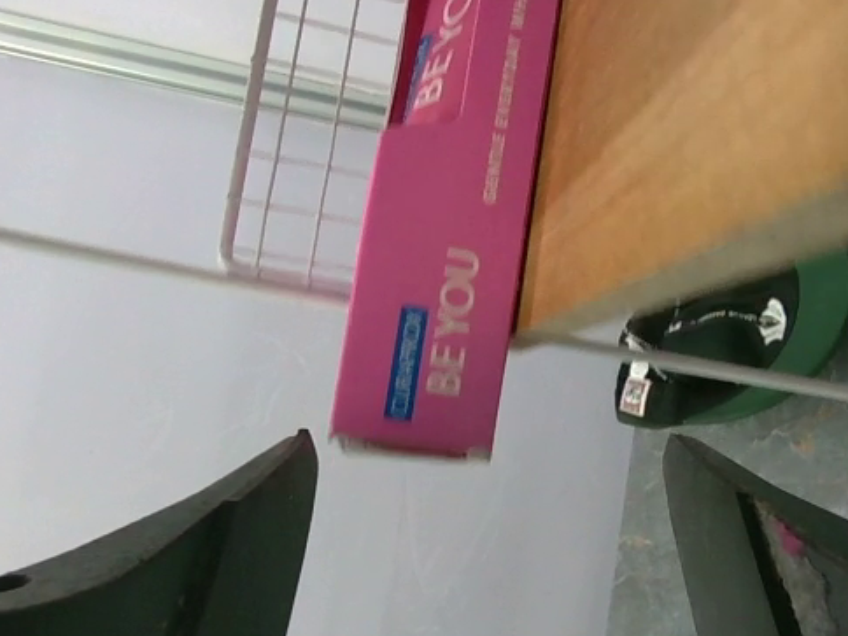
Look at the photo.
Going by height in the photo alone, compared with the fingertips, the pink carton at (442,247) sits higher.
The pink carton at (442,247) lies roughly 45 millimeters from the fingertips.
